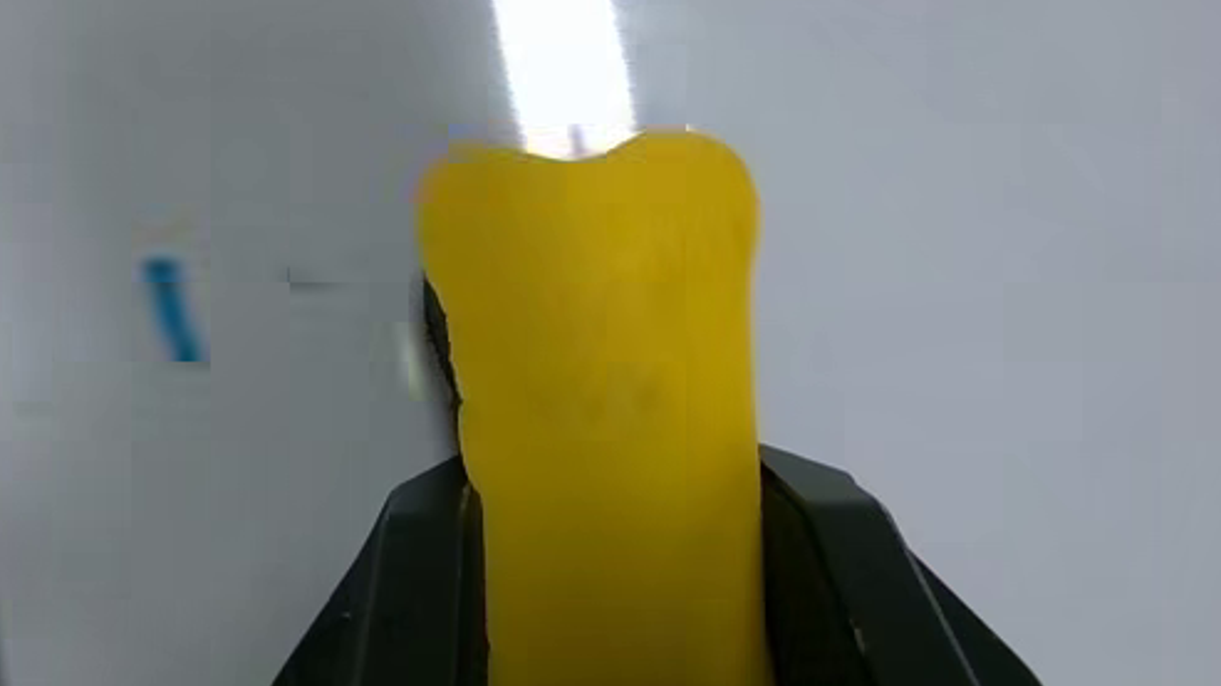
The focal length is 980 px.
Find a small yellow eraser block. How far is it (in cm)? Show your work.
Position in the image: (590, 278)
Edge pixels: (484, 510), (758, 495)
Size in the image = sqrt((758 - 484)^2 + (510 - 495)^2) = 274 px
True size: about 2.4 cm
Distance from the camera = focal length * true size / size in the image = 980 * 2.4 / 274 = 8.6 cm
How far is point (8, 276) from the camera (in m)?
0.12
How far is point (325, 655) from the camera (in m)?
0.07
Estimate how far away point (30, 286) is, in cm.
11.7
